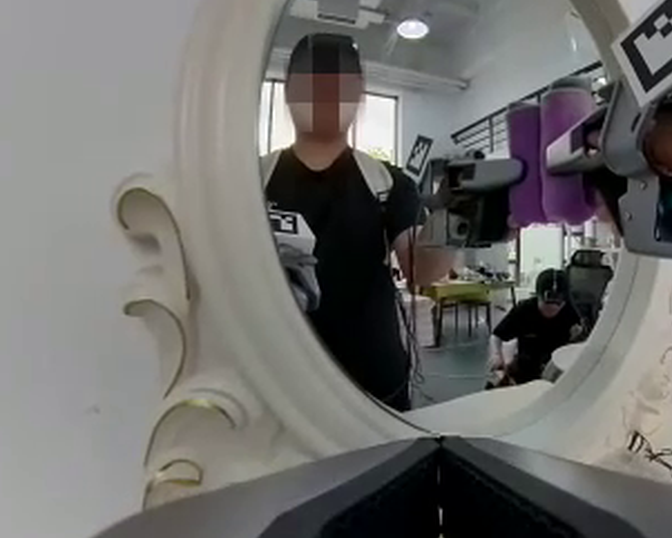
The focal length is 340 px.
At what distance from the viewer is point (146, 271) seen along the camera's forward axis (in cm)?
19.7

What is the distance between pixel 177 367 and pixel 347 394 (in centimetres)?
10.9

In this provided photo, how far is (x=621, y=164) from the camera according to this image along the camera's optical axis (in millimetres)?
143

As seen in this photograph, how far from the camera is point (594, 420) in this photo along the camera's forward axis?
284mm

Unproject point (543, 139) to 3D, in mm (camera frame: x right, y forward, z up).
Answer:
(181, 256, 122)

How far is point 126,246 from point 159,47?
0.384 feet

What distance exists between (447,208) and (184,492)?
32.6 centimetres

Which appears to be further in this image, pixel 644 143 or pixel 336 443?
pixel 336 443

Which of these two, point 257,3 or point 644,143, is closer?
point 644,143

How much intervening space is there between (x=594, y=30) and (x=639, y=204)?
35.2 centimetres

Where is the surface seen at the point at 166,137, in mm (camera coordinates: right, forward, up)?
(-100, 190, 74)

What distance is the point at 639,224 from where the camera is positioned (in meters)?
0.14

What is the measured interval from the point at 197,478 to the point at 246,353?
0.10m

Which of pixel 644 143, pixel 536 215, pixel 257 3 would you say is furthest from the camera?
pixel 536 215

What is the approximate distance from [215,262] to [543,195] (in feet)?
0.87

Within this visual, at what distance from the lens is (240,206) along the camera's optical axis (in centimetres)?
19.9

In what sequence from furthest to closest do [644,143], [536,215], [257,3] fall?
[536,215] → [257,3] → [644,143]

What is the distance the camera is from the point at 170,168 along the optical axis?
0.19 metres

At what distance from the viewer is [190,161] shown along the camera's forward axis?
0.631 feet

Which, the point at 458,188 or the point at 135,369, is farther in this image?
the point at 458,188

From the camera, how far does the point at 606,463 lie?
0.30 metres

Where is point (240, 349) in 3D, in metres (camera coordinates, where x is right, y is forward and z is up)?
(-0.059, 0.206, -0.047)

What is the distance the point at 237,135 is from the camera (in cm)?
19.6
